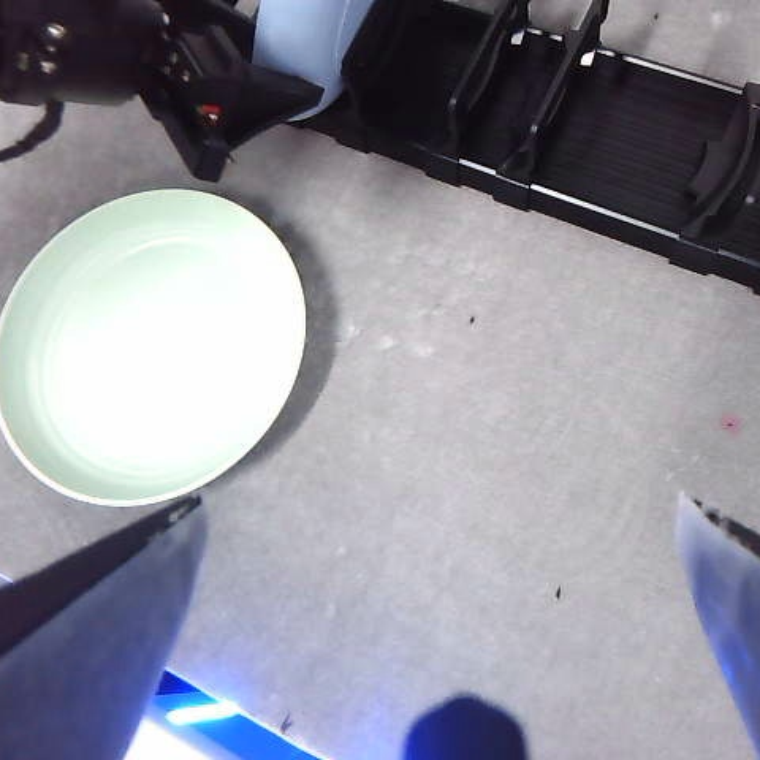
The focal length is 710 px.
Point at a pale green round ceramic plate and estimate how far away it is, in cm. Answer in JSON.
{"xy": [149, 339], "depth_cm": 45.9}
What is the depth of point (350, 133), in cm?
46.2
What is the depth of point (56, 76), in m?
0.30
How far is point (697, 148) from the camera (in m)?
0.44
